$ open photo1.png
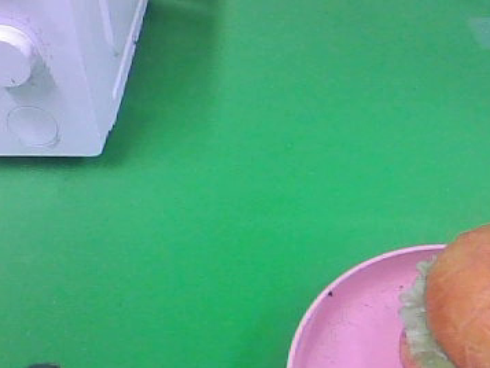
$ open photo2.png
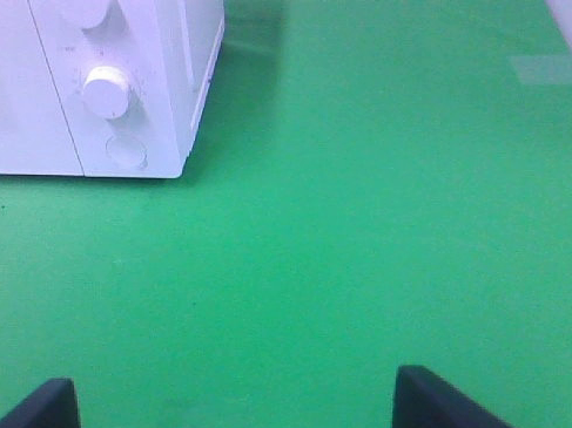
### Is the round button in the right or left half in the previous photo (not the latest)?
left

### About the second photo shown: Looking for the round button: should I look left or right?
left

